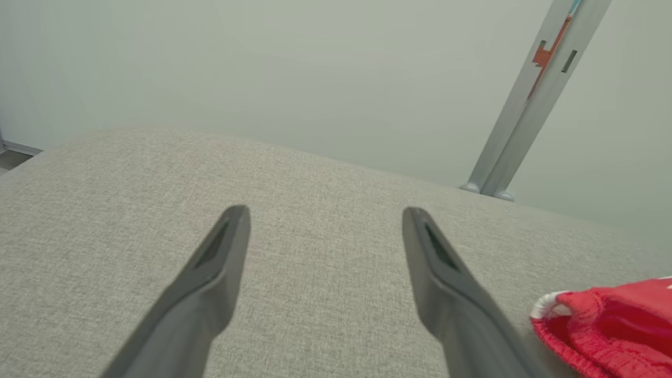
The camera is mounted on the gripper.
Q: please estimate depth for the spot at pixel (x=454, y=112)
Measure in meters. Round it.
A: It's roughly 0.67 meters from the lens.
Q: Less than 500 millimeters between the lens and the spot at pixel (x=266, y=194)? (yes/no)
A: Yes
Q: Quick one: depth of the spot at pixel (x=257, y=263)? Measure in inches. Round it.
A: Somewhere near 10 inches.
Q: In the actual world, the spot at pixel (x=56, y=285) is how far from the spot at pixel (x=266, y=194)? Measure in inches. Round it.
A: Around 6 inches, point to point.
